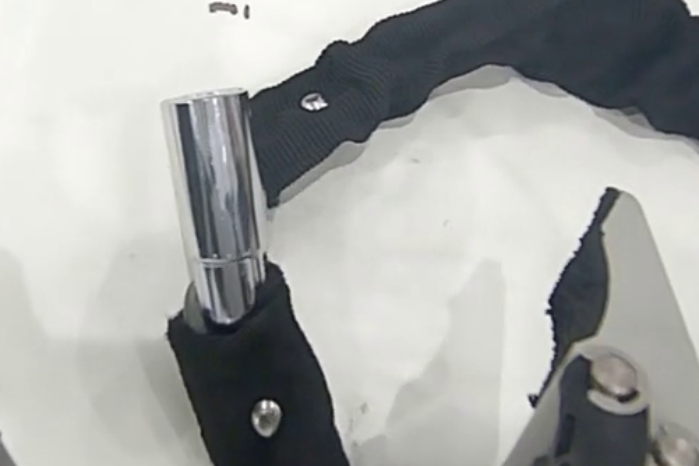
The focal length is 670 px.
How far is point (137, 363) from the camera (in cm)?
15.9
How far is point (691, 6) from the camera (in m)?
0.19
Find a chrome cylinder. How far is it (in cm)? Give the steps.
Pixel: (221, 207)
Edge pixels: (204, 93), (238, 319)
Apparent size = √((238 - 204)² + (319 - 93)²) = 229 px
Physical size ≈ 4.3 cm
Distance from the camera = focal length × physical size / apparent size = 670 × 4.3 / 229 = 12.6 cm
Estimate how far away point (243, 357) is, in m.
0.13
